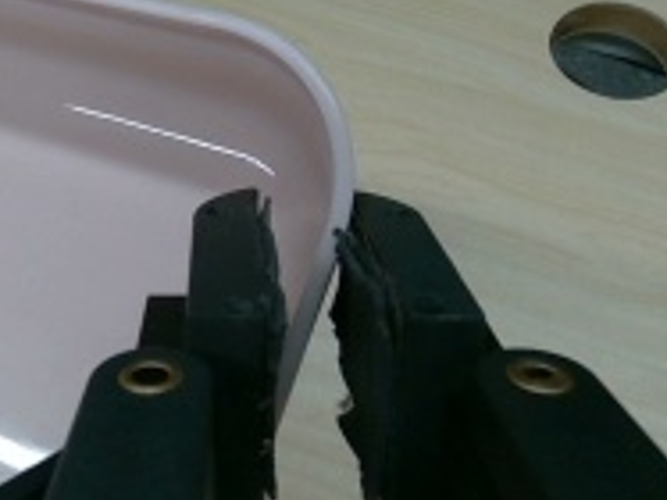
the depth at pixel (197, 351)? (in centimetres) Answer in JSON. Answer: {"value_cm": 7.8}
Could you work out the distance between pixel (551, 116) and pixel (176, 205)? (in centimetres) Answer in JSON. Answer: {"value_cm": 17.9}
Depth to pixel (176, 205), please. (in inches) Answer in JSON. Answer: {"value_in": 6.7}
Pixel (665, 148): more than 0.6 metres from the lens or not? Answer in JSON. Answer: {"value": false}
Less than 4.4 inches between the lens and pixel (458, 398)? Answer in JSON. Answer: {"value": true}
